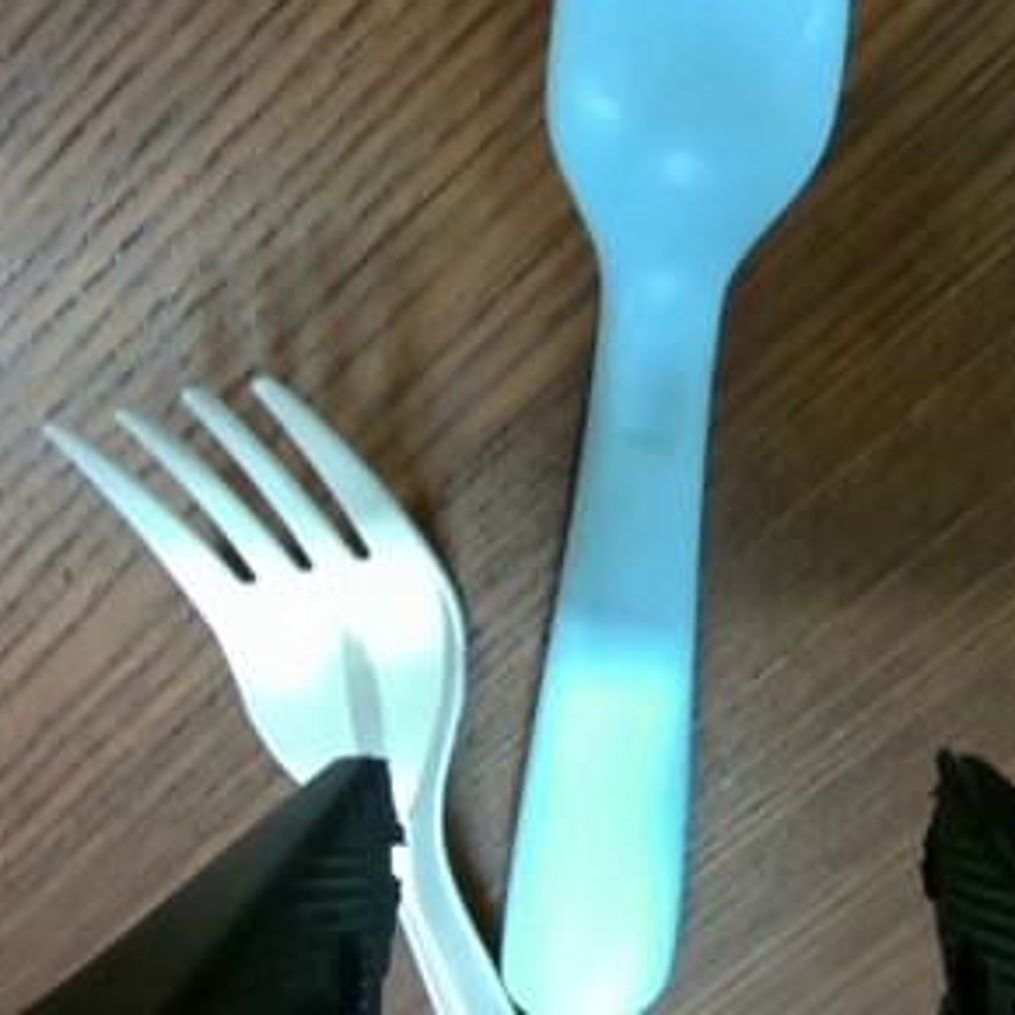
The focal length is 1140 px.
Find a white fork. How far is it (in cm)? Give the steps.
Pixel: (337, 631)
Opposite edges: (260, 730), (454, 598)
Size in the image = √((454 − 260)² + (730 − 598)²) = 235 px
Physical size ≈ 2.8 cm
Distance = focal length × physical size / size in the image = 1140 × 2.8 / 235 = 13.6 cm
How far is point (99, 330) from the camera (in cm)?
11.4
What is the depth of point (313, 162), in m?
0.108
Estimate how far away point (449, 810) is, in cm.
14.2
